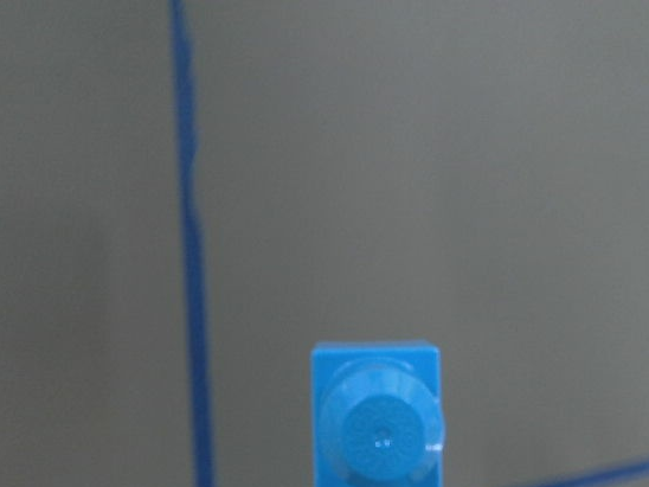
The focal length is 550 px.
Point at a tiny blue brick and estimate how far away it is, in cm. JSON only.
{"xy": [378, 415], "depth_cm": 13.3}
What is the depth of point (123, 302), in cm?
27.0
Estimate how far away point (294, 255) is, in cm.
29.6
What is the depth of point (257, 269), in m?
0.290
